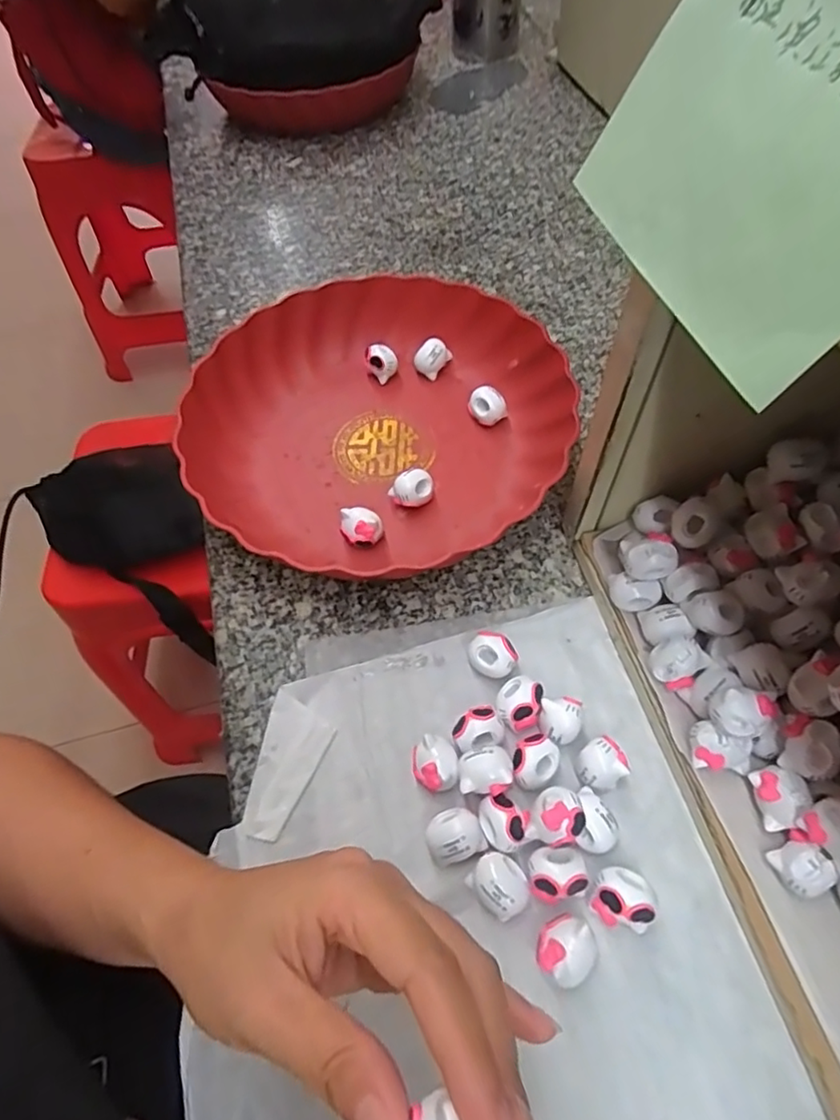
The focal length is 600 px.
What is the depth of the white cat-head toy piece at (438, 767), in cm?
29.1
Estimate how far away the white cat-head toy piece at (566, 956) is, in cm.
24.9
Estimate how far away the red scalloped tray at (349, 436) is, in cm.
39.5
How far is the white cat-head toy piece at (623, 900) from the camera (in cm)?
25.7
